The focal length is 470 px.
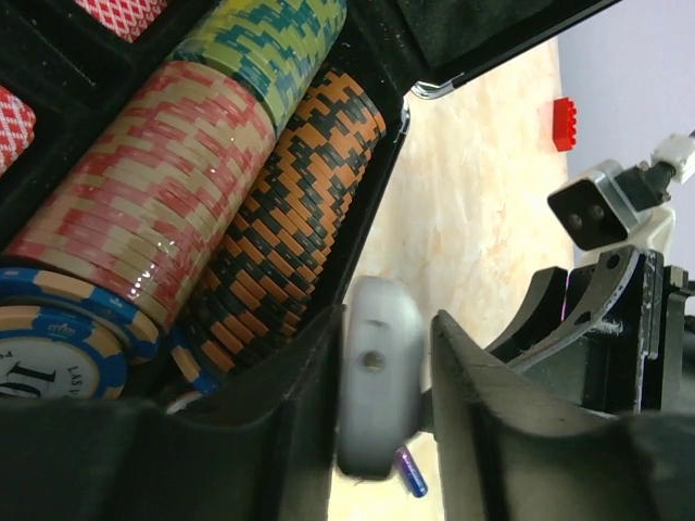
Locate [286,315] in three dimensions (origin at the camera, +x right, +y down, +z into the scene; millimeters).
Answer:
(-19, 17, 149)

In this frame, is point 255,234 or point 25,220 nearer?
point 25,220

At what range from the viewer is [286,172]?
163 mm

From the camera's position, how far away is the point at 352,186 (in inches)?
7.14

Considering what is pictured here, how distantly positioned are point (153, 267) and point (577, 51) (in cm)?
77.2

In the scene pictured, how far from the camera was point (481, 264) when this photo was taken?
0.384 m

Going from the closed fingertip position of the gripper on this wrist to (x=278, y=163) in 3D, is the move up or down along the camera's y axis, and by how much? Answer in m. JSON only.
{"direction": "up", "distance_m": 0.053}

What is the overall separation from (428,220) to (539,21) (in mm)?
138

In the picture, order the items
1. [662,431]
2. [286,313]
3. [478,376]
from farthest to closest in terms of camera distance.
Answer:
[286,313]
[478,376]
[662,431]

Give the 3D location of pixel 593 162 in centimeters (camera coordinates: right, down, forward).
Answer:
(37.5, -15.0, 68.6)

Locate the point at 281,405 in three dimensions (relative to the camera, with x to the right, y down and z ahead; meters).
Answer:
(-0.011, 0.024, 0.080)

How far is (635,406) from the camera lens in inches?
7.21

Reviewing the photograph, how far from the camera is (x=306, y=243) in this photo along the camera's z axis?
0.518 feet

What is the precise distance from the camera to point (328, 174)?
0.170 m

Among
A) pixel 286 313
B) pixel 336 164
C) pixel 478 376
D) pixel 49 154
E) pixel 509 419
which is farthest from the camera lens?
pixel 336 164

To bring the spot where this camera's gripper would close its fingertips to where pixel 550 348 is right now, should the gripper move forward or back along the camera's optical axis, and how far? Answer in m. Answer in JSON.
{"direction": "forward", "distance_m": 0.046}

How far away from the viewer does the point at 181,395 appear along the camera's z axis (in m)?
0.132

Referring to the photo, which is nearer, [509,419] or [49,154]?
[509,419]

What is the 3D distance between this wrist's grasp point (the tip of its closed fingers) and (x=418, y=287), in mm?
153

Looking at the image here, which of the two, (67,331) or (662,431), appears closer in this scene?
(662,431)

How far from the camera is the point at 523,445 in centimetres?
5.9

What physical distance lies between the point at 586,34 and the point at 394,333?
30.04 inches

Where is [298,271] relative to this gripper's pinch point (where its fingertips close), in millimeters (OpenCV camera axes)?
(-27, -16, 7)

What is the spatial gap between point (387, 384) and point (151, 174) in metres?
0.074

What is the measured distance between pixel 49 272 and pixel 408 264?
215 millimetres

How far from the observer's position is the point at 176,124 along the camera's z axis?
121mm
